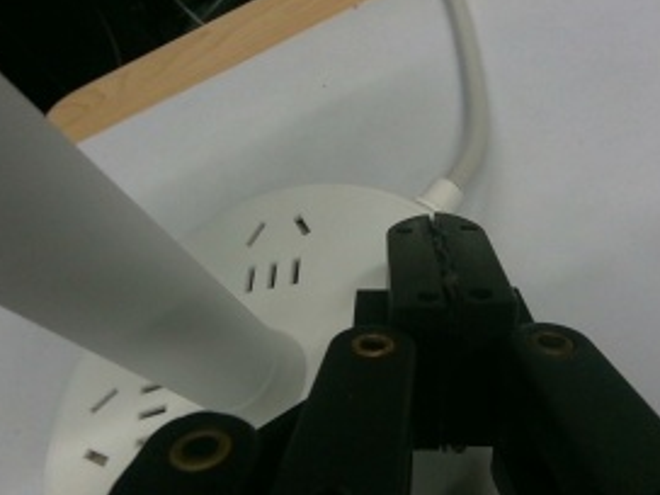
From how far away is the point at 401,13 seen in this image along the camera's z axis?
0.759ft

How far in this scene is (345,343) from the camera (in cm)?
7.4

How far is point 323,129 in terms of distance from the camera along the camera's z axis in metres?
0.210

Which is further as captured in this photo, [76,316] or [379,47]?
[379,47]

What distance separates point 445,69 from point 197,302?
147mm

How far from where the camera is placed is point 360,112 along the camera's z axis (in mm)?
206

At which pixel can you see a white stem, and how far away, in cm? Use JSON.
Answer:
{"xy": [49, 253], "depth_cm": 8.0}

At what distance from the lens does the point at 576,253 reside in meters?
0.140

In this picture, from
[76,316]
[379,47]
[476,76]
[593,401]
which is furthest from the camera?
[379,47]

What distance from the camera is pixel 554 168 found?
157 millimetres

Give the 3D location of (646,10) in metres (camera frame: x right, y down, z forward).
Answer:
(0.114, -0.085, 0.177)

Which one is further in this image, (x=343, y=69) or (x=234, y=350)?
(x=343, y=69)

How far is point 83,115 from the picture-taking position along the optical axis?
311 mm

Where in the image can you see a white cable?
[471, 98]

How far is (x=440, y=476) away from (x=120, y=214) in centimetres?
6.9

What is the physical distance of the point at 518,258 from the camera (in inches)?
5.75

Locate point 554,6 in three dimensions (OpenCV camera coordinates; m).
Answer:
(0.088, -0.095, 0.197)

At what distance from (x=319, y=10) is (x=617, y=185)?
0.199m

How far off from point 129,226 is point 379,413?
51 millimetres
